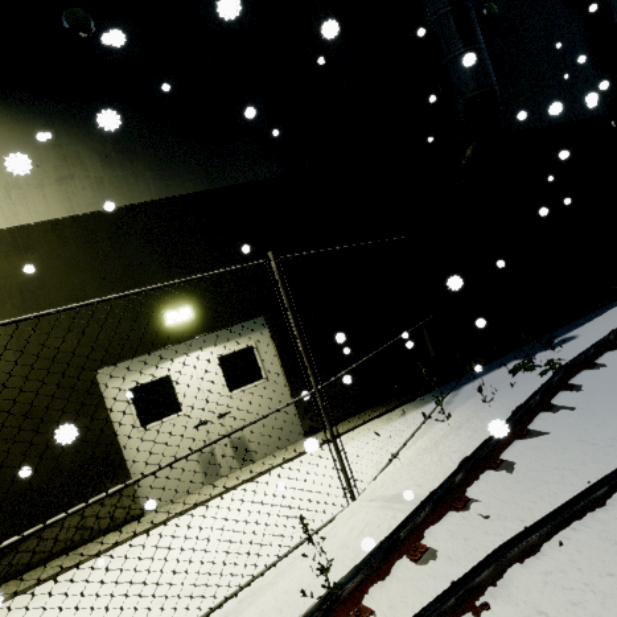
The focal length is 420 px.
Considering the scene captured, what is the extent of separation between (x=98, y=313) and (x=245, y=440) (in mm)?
3320

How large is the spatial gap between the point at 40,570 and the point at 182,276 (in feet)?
16.0

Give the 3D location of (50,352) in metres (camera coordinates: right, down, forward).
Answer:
(-4.01, 0.69, 6.51)

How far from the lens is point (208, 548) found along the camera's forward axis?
5153mm

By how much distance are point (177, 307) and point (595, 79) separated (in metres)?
14.0

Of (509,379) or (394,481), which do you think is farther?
(509,379)

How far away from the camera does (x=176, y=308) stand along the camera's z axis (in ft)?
23.6

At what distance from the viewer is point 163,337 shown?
719cm

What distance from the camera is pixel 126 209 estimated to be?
722 centimetres

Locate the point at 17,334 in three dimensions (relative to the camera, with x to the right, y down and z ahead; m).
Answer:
(-4.42, 0.41, 6.37)

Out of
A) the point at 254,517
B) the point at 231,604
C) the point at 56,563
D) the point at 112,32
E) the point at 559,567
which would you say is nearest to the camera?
the point at 559,567

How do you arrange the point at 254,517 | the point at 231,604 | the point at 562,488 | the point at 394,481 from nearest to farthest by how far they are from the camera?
1. the point at 562,488
2. the point at 231,604
3. the point at 394,481
4. the point at 254,517

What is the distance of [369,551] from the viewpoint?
3664 millimetres

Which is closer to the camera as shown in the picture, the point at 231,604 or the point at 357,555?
the point at 357,555

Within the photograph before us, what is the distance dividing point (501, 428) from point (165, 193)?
258 inches

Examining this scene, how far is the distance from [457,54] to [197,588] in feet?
31.4

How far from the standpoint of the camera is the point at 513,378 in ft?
23.4

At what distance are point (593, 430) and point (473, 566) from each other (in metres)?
2.46

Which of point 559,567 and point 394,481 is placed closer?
point 559,567

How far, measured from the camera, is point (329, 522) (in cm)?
462

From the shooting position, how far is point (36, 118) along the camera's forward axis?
6.86 m

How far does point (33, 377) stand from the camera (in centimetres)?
638

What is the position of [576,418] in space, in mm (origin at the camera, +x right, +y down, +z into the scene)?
(3070, 1267, 4845)
